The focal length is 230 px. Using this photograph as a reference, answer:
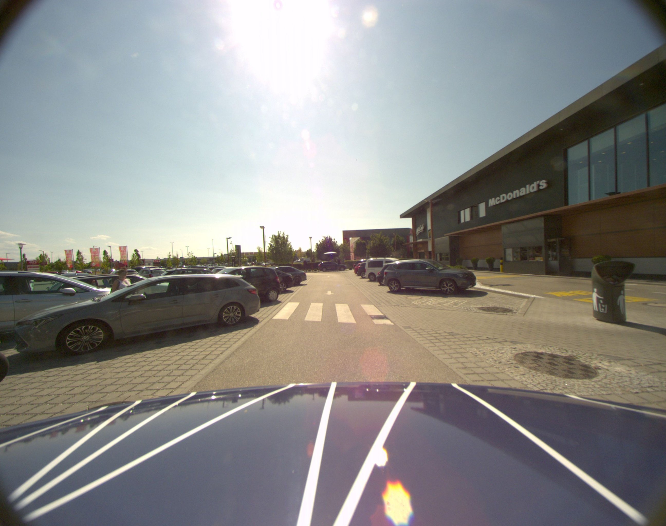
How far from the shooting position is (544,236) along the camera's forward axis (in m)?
15.0

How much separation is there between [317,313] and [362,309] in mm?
1795

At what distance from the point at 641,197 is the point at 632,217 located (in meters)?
1.47

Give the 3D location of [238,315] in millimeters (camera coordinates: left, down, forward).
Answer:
(2617, 1371, 6405)

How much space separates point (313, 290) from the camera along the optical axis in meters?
14.9

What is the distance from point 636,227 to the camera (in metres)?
11.3

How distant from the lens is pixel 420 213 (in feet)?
122

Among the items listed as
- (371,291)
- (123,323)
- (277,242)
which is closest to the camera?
(123,323)

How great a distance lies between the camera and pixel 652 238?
10711 mm

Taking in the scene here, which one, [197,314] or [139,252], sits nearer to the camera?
[197,314]

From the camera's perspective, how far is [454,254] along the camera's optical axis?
87.2 feet

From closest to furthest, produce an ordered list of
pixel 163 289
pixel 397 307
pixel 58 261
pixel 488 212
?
pixel 163 289, pixel 397 307, pixel 488 212, pixel 58 261

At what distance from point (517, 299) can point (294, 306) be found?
28.0 feet

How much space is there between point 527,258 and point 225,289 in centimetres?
2081

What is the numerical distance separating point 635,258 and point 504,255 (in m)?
7.08

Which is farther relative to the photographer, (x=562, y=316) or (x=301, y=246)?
(x=301, y=246)

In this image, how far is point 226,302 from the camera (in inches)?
242

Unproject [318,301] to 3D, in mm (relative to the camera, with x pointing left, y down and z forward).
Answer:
(728, 1654, 10714)

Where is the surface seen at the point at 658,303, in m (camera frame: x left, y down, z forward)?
(-10.22, 1.20, 7.38)

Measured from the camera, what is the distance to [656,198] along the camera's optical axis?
414 inches

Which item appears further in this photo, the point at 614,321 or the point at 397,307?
the point at 397,307

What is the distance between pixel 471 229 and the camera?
2169cm

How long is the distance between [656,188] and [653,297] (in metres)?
4.63
